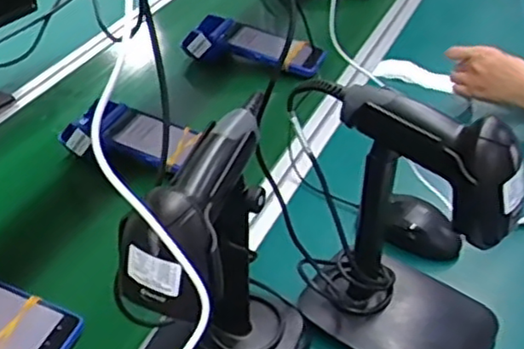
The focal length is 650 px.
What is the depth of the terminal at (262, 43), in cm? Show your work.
Endpoints: (186, 36), (324, 59)
True size: about 23.1 cm
Size in the image = sqrt((324 - 186)^2 + (59 - 36)^2) = 140 px
Depth = focal length * true size / size in the image = 650 * 23.1 / 140 = 107.3 cm
